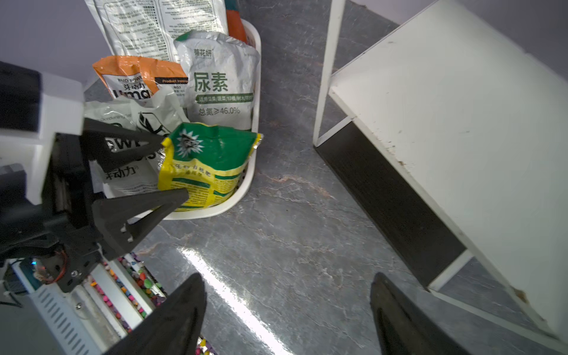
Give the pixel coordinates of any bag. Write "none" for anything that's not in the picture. 209,163
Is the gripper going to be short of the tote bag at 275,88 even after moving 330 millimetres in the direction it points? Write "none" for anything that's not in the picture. none
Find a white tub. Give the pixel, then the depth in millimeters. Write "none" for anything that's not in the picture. 214,211, 280 millimetres
